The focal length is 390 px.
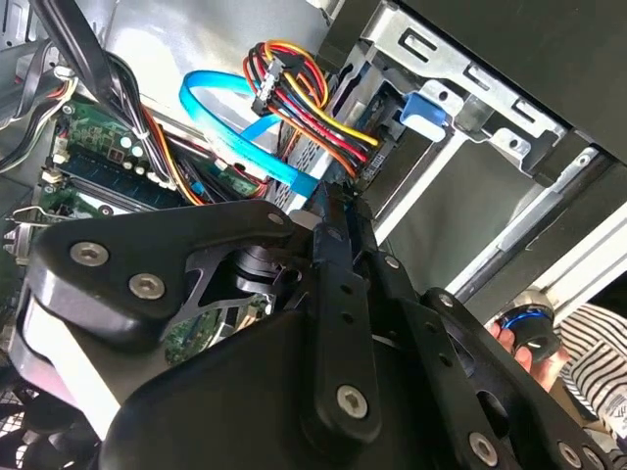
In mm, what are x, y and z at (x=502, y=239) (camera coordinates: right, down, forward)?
(81, 3, 164)

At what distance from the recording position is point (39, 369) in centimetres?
7.3

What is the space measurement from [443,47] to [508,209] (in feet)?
0.271

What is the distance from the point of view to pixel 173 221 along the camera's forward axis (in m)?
0.090

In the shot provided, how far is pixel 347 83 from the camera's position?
18.6 centimetres

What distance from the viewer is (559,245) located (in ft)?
0.518

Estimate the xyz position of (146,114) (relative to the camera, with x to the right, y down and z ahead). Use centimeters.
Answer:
(-9.7, -7.0, 22.6)

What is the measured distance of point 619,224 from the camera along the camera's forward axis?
1.223 feet

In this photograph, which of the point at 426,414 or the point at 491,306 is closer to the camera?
the point at 426,414

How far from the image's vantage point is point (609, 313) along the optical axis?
64.1cm

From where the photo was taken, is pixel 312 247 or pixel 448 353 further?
pixel 312 247

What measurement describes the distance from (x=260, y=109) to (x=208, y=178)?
0.116 m

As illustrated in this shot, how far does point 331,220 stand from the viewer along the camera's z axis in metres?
0.125

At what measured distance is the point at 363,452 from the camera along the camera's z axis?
0.207 feet

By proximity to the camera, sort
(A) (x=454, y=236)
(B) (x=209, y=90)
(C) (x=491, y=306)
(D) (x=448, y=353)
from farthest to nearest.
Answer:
(B) (x=209, y=90)
(A) (x=454, y=236)
(C) (x=491, y=306)
(D) (x=448, y=353)

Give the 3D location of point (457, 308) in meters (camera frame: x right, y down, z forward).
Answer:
(0.044, 0.023, 0.117)

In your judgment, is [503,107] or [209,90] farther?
[209,90]

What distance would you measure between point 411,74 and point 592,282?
399 millimetres

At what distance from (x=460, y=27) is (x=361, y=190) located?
70mm

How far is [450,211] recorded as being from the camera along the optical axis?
0.235 meters

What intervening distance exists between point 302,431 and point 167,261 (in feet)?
0.135

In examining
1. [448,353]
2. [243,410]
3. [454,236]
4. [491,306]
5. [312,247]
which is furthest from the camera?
[454,236]

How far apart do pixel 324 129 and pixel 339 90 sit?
5.6cm
